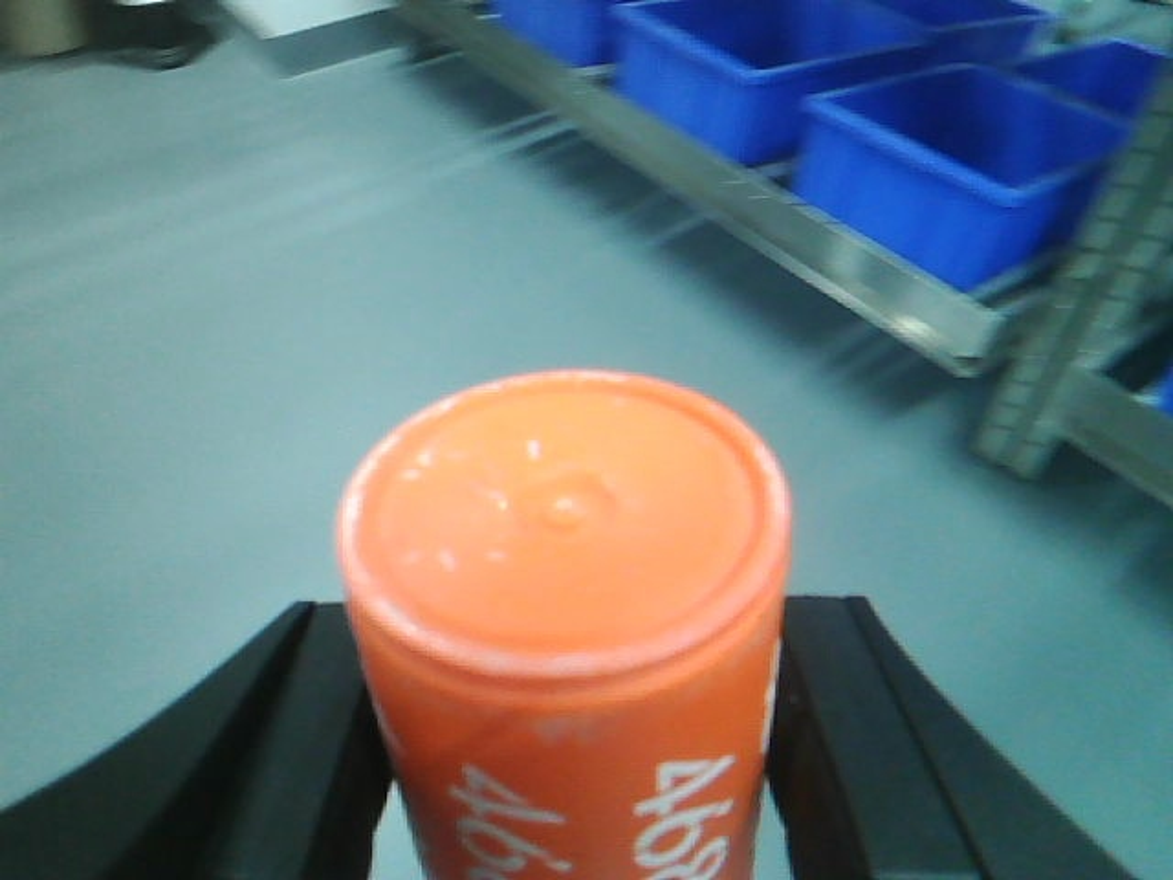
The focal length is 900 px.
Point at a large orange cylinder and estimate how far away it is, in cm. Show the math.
Pixel: (567, 607)
Edge pixels: (350, 625), (781, 625)
Apparent span = 781 - 350 = 431 px
True span ≈ 4.5 cm
Distance = focal length × true span / apparent span = 900 × 4.5 / 431 = 9.4 cm
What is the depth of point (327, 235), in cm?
194.0
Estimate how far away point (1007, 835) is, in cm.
7.9
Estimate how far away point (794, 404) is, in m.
1.63
